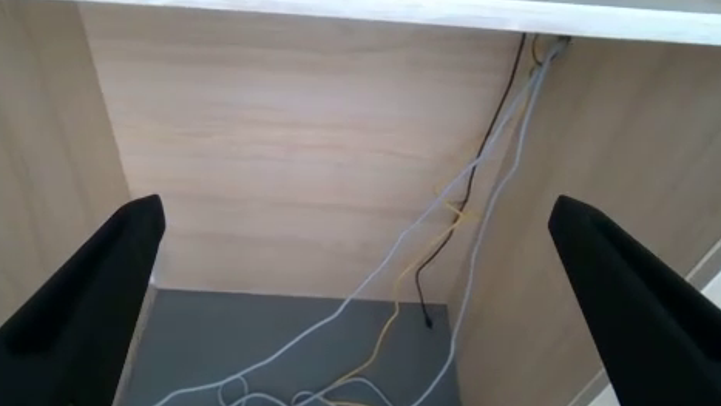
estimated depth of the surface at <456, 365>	117.4 cm
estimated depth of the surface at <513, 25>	30.2 cm
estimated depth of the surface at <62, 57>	74.4 cm
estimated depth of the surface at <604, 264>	11.3 cm
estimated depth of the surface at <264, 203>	105.6 cm
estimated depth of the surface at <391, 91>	89.4 cm
